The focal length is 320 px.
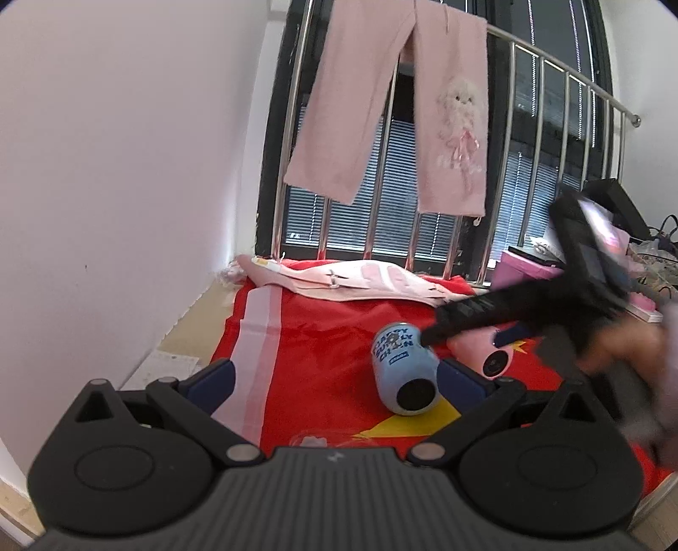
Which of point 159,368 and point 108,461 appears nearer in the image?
point 108,461

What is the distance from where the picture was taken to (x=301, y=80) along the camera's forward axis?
76.5 cm

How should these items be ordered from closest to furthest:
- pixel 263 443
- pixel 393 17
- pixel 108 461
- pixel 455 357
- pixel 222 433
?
pixel 108 461, pixel 222 433, pixel 263 443, pixel 455 357, pixel 393 17

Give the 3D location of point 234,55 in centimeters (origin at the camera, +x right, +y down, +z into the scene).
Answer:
(-23.4, -52.4, 55.7)

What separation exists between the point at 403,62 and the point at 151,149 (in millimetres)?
722

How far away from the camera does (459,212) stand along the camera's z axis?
78.9cm

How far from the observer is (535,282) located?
0.192 metres

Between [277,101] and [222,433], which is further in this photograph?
[277,101]

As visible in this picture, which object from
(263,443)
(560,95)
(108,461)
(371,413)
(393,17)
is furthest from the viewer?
(560,95)

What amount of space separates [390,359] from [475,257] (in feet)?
2.526

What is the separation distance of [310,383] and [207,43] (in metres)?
0.575

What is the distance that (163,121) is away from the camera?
1.124ft

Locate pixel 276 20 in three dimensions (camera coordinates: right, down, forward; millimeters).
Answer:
(-193, -835, 727)

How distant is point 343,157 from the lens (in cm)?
72.5

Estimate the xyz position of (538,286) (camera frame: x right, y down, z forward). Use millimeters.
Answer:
(141, 1, 189)

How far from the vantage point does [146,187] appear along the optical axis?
0.342m

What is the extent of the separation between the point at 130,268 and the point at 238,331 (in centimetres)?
21.6

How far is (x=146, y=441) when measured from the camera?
5.6cm

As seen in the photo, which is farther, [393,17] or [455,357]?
[393,17]

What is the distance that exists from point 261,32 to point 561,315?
101.3cm

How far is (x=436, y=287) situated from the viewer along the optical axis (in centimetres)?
81.9

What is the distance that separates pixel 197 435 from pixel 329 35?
2.907 feet

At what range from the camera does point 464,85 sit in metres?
0.678
